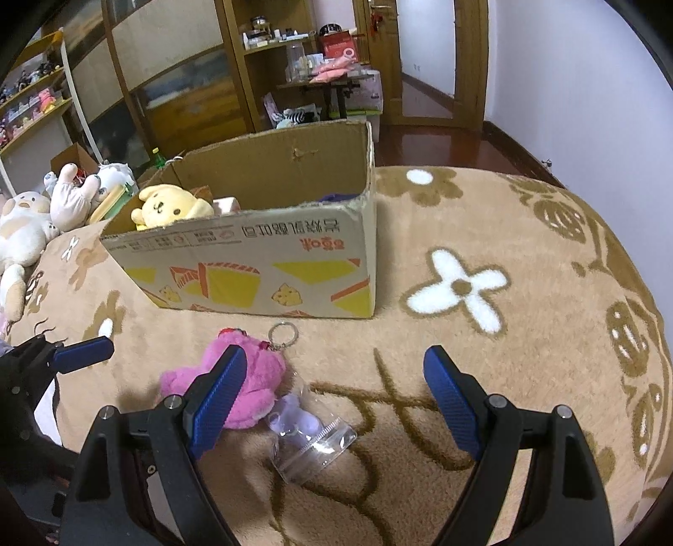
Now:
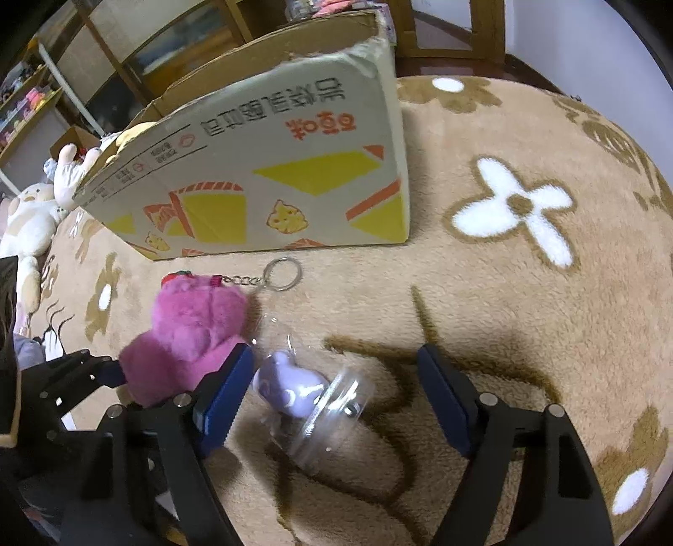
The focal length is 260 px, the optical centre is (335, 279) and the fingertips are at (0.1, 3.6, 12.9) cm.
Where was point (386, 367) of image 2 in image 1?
[354, 404]
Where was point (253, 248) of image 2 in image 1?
[256, 312]
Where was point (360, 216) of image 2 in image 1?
[340, 299]
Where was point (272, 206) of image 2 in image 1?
[279, 286]
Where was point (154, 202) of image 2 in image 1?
[182, 266]
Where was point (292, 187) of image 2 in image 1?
[295, 277]
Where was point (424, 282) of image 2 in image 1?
[383, 346]
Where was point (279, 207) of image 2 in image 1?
[283, 287]
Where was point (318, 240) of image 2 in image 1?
[307, 312]
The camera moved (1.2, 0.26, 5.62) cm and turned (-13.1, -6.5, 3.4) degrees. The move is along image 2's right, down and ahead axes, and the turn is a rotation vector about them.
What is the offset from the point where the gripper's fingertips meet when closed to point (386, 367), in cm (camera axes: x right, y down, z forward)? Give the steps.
Same point in image 1: (354, 404)
Lens distortion: too large to triangulate
Depth by eye: about 11.9 cm
Right of the camera: about 2.5 cm
Down from the camera: about 4.3 cm
Offset = (right, down, depth) - fingertips = (2.5, 4.3, 11.9) - (0.1, 3.6, 12.9) = (2.4, 0.7, -1.0) cm
Between the fingers? maybe
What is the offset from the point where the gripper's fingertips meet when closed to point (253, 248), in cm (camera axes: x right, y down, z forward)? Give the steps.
Same point in image 1: (256, 312)
Lens distortion: small
With the camera's turn undone = (256, 312) rotated by (13.1, 6.5, -3.4) degrees = (288, 256)
Shift in x = 288 - 253 = 35 px
Pixels from centre = 288 - 335 = -47 px
Depth = (focal length * move right - pixels from centre * move ahead) / shift = (260 * 1.2 - (-47) * 5.62) / 35 = (312 - (-264.14)) / 35 = 576.14 / 35 = 16.5 cm
Right of the camera: about -5.4 cm
Down from the camera: about -2.1 cm
Offset = (right, down, depth) - fingertips = (-5.4, -2.1, 16.5) - (0.1, 3.6, 12.9) = (-5.5, -5.7, 3.6) cm
Between the fingers? no
